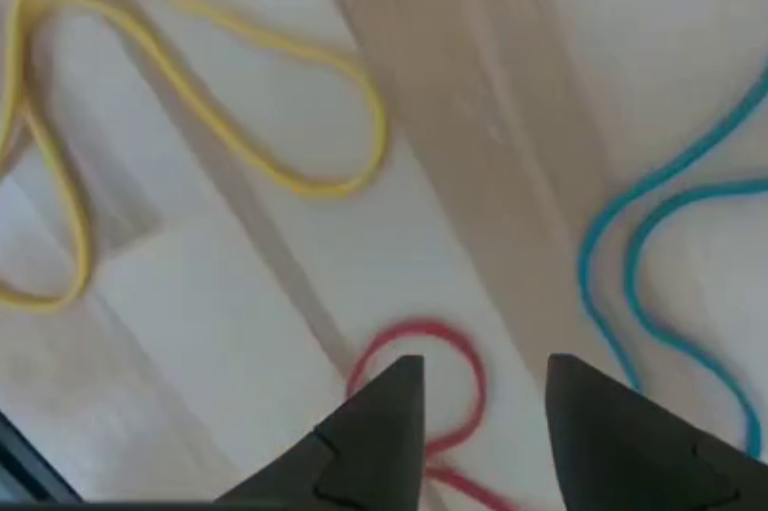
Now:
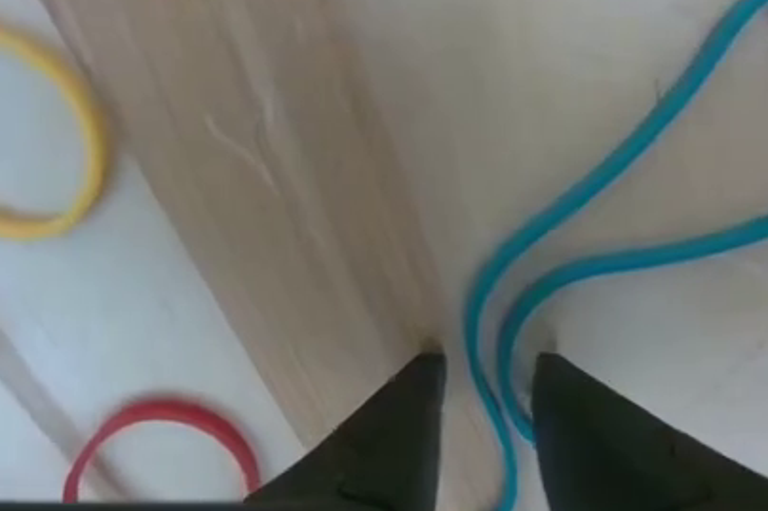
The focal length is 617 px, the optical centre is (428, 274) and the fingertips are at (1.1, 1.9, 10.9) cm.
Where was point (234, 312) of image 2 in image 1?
[472, 248]
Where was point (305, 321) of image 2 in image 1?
[524, 249]
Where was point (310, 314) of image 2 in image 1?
[528, 243]
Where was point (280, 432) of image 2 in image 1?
[502, 342]
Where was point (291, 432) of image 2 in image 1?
[511, 341]
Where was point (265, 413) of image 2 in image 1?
[492, 329]
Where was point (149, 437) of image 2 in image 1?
[405, 350]
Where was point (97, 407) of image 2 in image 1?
[368, 328]
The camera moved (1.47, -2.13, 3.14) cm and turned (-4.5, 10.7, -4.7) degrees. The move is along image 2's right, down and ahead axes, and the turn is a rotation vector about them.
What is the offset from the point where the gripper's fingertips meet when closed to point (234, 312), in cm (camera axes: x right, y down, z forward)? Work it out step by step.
In image 1: (472, 248)
Lens distortion: small
Corrected for the turn = (472, 248) rotated by (4.5, -10.7, 4.7) degrees = (360, 198)
Parallax in x = 360 - 234 = 126 px
Pixels from centre = 360 - 428 = -68 px
Depth = (focal length * move right - pixels from centre * move ahead) / parallax = (617 * 1.47 - (-68) * 3.14) / 126 = (906.99 - (-213.52)) / 126 = 1120.51 / 126 = 8.9 cm
Right of the camera = (x - centre x) * depth / focal length = (234 - 428) * 8.9 / 617 = -2.8 cm
Down from the camera = (y - centre y) * depth / focal length = (312 - 274) * 8.9 / 617 = 0.5 cm
From the fingertips = (right, down, depth) - fingertips = (-2.8, 0.5, 8.9) - (1.1, 1.9, 10.9) = (-3.9, -1.4, -2.0) cm
Between the fingers? no
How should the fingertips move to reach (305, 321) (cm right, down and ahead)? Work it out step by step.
In image 1: (524, 249)
Lens distortion: small
Corrected for the turn = (524, 249) rotated by (4.5, -10.7, 4.7) degrees = (412, 204)
Parallax in y = 204 - 321 = -117 px
Pixels from centre = 204 - 274 = -70 px
Depth = (focal length * move down - pixels from centre * move ahead) / parallax = (617 * (-2.13) - (-70) * 3.14) / (-117) = (-1314.21 - (-219.8)) / (-117) = -1094.41 / (-117) = 9.4 cm
Right of the camera = (x - centre x) * depth / focal length = (305 - 428) * 9.4 / 617 = -1.9 cm
Down from the camera = (y - centre y) * depth / focal length = (321 - 274) * 9.4 / 617 = 0.7 cm
From the fingertips = (right, down, depth) - fingertips = (-1.9, 0.7, 9.4) - (1.1, 1.9, 10.9) = (-3.0, -1.2, -1.5) cm
Between the fingers? maybe
